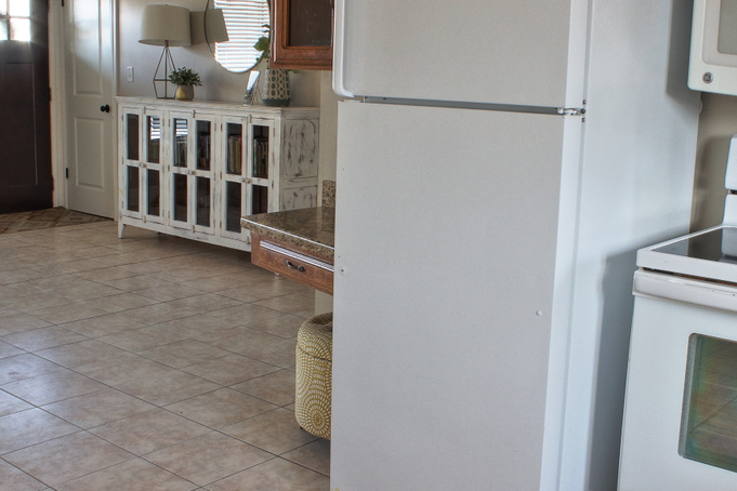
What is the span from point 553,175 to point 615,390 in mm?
649

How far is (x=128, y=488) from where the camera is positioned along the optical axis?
8.99ft

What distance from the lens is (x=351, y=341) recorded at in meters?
2.42

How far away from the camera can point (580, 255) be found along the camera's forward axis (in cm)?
202

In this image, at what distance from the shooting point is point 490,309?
210 cm

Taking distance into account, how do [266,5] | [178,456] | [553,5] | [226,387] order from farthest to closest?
[266,5] → [226,387] → [178,456] → [553,5]

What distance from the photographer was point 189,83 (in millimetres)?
6129

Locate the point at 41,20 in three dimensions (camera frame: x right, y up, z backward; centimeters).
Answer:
(-261, 181, -739)

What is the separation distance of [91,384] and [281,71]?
8.20ft

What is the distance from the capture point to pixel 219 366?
12.7 feet

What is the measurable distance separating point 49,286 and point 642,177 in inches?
152

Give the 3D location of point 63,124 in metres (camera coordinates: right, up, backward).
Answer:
(-2.50, 1.00, -7.60)

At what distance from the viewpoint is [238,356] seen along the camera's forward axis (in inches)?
157

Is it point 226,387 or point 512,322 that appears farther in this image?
point 226,387

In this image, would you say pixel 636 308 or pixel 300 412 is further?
pixel 300 412

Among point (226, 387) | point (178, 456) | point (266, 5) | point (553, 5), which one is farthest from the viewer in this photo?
point (266, 5)

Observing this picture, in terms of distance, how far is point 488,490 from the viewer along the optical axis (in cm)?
217

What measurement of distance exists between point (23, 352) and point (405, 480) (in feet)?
7.55

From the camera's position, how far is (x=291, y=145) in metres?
5.35

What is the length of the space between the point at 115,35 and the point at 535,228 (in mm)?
5659

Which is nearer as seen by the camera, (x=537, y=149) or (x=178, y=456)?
(x=537, y=149)

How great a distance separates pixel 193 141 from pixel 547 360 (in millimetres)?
4178

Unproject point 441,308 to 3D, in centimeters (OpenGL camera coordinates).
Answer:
(18, -16, -220)
